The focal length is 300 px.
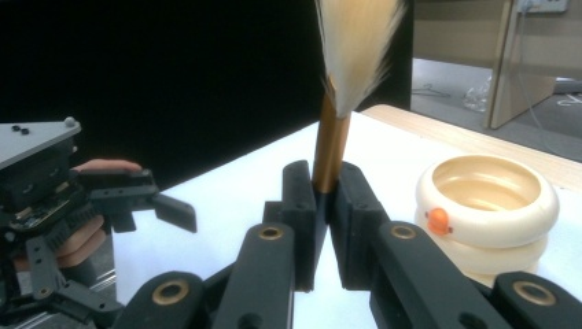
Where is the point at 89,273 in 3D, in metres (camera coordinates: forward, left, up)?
(0.264, 0.179, -0.097)

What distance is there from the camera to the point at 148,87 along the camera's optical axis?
928 millimetres

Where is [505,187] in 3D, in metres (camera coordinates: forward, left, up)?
(0.277, -0.201, -0.021)

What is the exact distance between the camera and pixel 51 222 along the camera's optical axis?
21.0cm

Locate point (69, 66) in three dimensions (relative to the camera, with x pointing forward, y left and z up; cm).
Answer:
(81.1, 60.7, 26.9)

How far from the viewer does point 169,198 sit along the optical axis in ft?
0.81

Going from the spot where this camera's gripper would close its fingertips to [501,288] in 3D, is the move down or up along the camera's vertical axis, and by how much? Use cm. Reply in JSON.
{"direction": "down", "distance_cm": 1.6}

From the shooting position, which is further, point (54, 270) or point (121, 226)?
point (121, 226)

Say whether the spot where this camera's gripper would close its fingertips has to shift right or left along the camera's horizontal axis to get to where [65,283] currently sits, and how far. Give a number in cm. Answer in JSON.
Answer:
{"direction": "left", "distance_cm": 14.7}

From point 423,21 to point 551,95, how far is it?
101.8 cm

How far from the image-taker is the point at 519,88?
1.70 metres

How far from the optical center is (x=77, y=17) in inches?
31.15

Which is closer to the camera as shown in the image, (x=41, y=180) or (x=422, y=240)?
(x=422, y=240)

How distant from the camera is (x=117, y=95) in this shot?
0.89 m

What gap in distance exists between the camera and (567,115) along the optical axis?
5.736ft

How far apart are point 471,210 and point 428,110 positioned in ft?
6.97

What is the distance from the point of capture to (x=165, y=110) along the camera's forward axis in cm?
97.5

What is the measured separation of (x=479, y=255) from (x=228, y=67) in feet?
3.24

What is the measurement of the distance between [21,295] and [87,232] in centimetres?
7.3

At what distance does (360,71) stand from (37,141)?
0.23 meters

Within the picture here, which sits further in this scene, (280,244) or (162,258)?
(162,258)

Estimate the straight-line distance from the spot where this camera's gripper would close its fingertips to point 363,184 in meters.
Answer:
0.03

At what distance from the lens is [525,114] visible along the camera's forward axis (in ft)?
6.03

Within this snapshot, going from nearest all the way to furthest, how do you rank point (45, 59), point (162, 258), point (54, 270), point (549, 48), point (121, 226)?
point (54, 270) < point (121, 226) < point (162, 258) < point (45, 59) < point (549, 48)

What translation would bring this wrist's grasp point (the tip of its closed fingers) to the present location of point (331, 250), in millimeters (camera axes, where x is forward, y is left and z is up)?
(233, -38, -93)

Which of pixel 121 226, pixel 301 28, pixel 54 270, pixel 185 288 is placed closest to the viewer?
pixel 185 288

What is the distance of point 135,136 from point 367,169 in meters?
0.79
